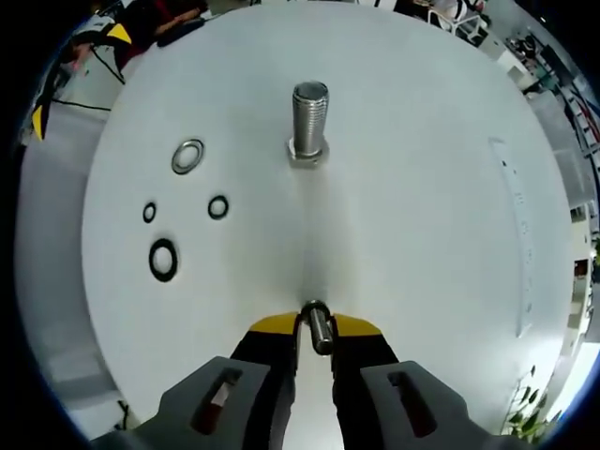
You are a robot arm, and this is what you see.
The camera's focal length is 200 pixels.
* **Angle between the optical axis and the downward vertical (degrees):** 10 deg
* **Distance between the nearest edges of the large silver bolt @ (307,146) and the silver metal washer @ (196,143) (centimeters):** 7.5 cm
